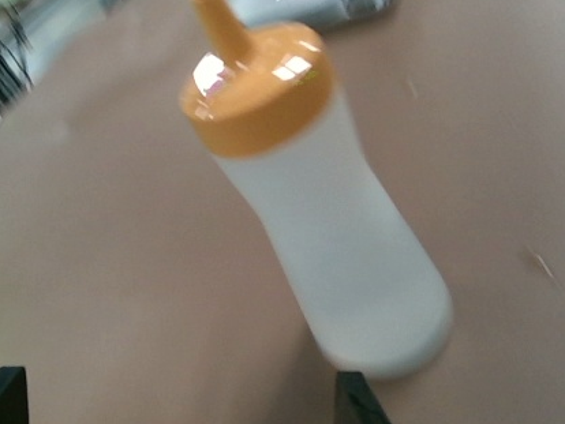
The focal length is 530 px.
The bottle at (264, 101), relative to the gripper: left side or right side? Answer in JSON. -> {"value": "right"}
